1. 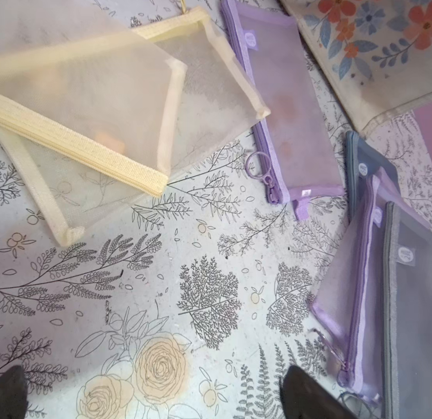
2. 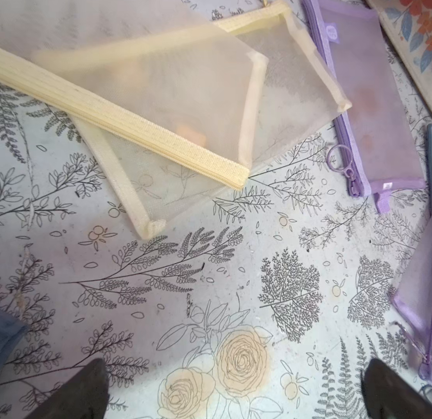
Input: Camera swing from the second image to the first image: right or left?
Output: right
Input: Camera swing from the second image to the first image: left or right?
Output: right
